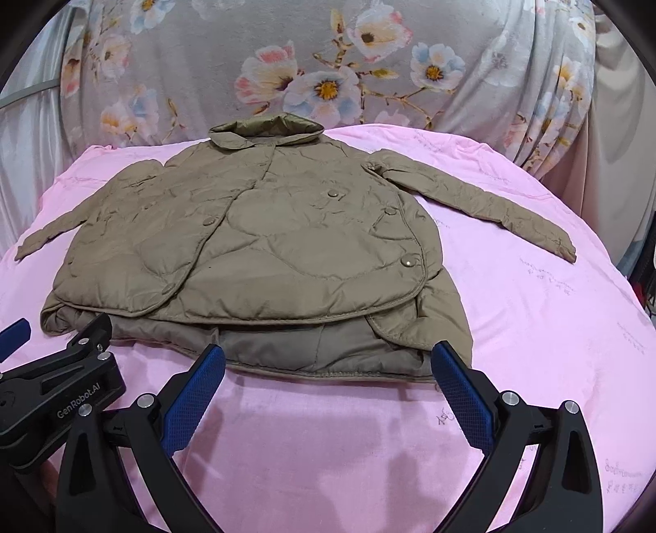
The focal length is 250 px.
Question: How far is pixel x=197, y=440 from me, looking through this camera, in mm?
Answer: It's 121 mm away.

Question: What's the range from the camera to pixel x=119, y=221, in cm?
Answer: 26.6 cm or so.

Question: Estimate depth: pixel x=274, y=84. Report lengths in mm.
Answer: 547 mm.

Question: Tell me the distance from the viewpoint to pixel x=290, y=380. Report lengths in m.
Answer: 0.157 m, roughly.

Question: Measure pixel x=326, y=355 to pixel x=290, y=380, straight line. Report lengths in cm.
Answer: I get 3.1 cm.

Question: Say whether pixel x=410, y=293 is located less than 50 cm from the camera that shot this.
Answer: Yes.

